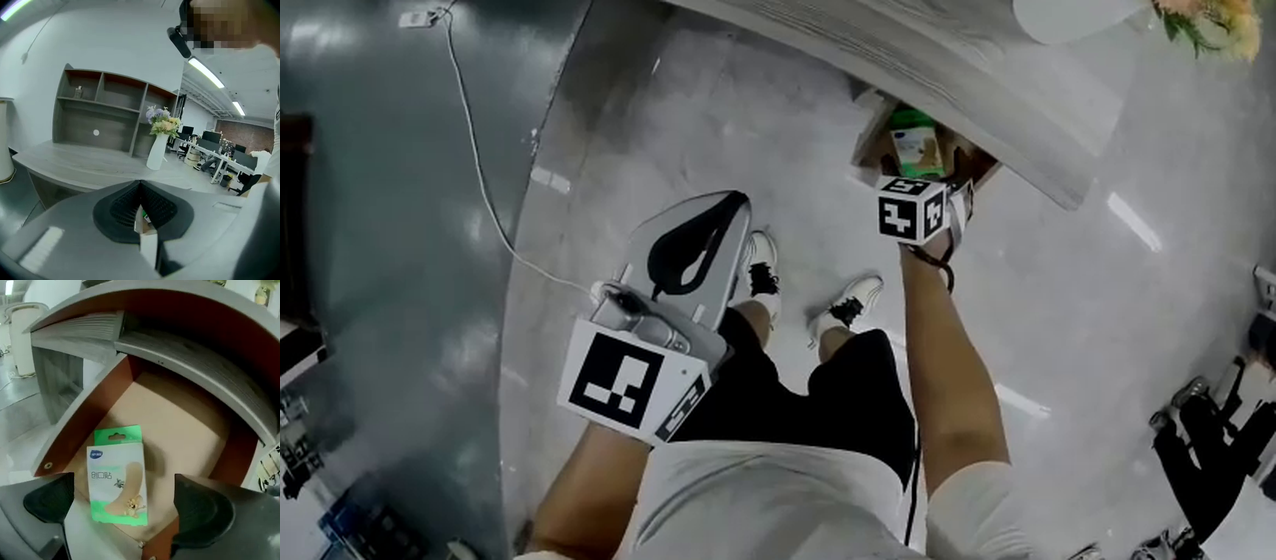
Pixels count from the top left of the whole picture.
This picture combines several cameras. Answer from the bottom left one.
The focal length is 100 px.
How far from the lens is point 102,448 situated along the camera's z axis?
0.358 ft

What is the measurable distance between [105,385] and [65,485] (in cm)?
12.0

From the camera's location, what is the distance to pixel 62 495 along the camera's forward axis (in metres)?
0.054

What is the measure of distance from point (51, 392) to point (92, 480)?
0.730 metres

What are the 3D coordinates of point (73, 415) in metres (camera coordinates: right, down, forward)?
(-0.072, -0.006, 0.093)

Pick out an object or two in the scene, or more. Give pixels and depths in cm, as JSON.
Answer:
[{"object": "open brown drawer", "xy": [186, 419], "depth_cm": 14.9}]

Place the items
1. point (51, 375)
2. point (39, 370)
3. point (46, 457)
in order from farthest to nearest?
point (51, 375) > point (39, 370) > point (46, 457)

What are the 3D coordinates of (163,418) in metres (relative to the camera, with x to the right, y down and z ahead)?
(0.035, -0.003, 0.149)

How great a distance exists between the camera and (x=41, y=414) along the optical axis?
52.4 centimetres

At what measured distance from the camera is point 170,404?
0.158 meters

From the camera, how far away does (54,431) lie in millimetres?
84

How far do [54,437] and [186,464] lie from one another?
0.554 ft

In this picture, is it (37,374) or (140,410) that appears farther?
(37,374)

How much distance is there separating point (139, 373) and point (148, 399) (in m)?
0.057

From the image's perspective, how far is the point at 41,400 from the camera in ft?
1.669

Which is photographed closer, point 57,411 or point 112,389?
point 112,389

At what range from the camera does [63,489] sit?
0.188 feet

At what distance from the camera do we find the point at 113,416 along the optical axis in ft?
0.489
